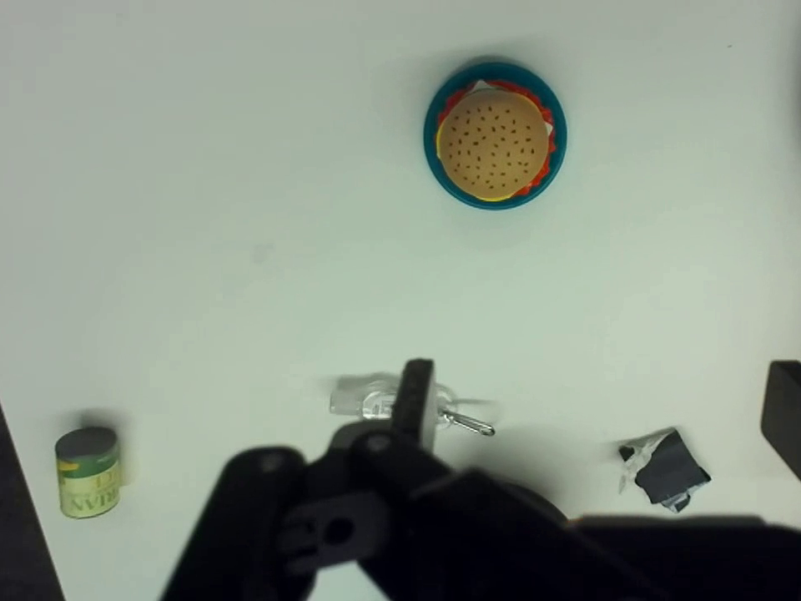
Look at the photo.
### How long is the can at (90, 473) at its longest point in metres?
Around 0.075 m

